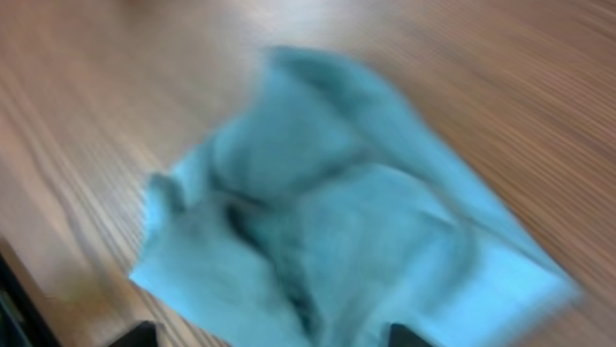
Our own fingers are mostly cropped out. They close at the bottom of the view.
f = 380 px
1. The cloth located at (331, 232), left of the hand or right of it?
right
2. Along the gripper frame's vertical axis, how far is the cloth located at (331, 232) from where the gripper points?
4.3 cm down
